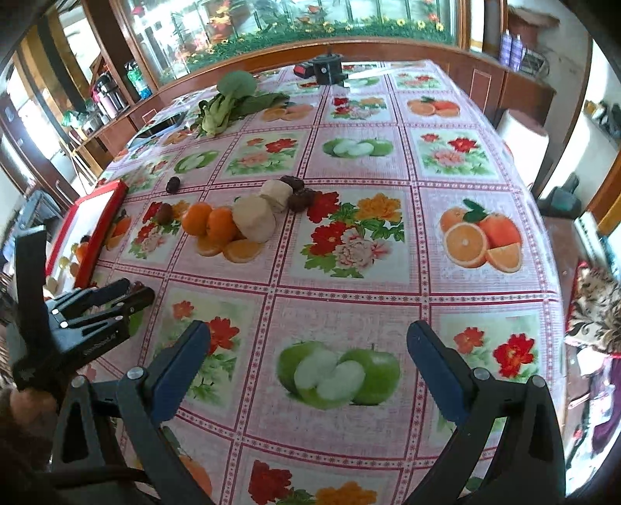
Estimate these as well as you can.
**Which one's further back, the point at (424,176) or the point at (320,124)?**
point at (320,124)

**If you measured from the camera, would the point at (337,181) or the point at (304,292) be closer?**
point at (304,292)

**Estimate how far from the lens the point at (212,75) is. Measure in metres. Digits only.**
0.96

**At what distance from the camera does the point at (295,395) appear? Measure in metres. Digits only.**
0.15

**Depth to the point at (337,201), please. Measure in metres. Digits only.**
0.23

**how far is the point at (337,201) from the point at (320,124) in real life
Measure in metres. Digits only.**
0.16

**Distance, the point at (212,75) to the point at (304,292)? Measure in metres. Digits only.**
1.39

